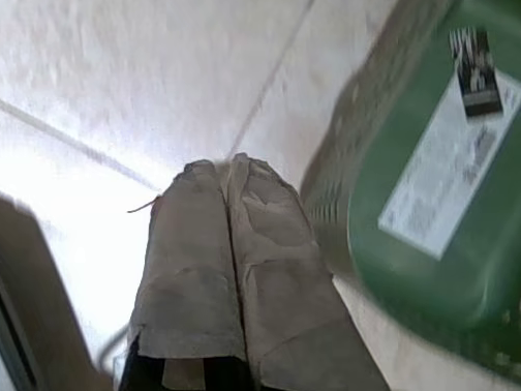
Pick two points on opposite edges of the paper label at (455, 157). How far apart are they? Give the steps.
Actual size: about 7.6 cm
Opposite edges: (420, 139), (485, 173)
Size in pixels = sqrt((485 - 420)^2 + (173 - 139)^2) = 73 px
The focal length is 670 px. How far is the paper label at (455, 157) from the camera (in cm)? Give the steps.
Distance = focal length * actual size / size in pixels = 670 * 7.6 / 73 = 69.8 cm
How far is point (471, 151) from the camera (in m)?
0.69
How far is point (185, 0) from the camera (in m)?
0.69
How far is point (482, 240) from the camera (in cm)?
68.2
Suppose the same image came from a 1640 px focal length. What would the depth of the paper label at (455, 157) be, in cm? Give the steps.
Distance = focal length * actual size / size in pixels = 1640 * 7.6 / 73 = 170.7 cm
